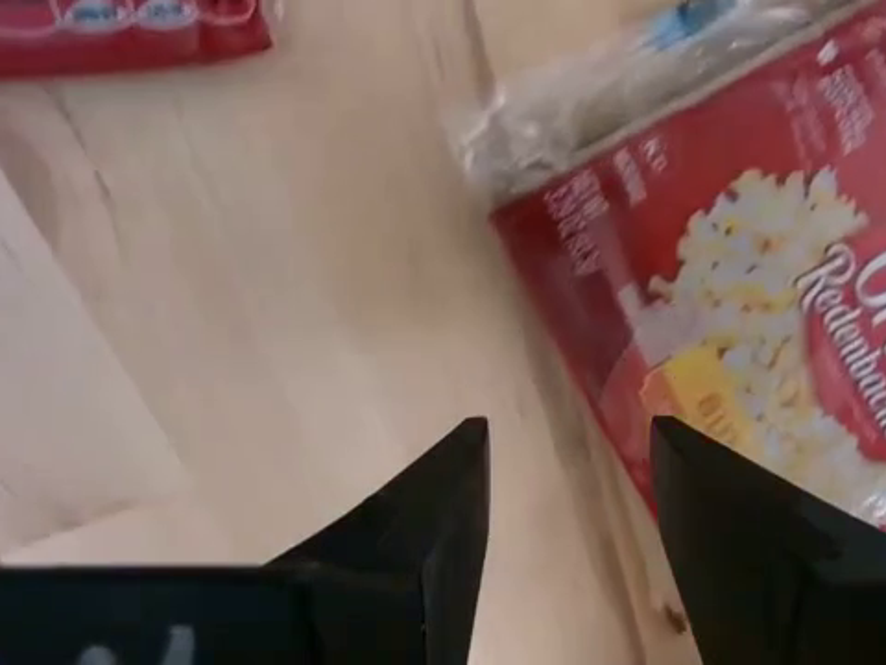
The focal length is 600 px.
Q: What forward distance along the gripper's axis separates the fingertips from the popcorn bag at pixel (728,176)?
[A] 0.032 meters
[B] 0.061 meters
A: A
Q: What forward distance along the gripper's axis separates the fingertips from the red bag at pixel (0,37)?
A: 0.013 meters.
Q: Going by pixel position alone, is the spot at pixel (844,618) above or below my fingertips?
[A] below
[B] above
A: A
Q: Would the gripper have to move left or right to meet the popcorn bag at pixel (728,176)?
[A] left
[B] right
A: B
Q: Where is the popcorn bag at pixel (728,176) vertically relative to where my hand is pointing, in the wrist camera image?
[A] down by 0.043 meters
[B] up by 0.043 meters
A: B
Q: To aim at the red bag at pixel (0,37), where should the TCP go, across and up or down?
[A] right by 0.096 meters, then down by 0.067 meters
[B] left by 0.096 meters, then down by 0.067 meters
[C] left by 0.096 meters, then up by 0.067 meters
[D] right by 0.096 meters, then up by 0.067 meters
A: C
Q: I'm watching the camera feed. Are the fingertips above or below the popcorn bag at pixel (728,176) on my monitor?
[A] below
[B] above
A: A
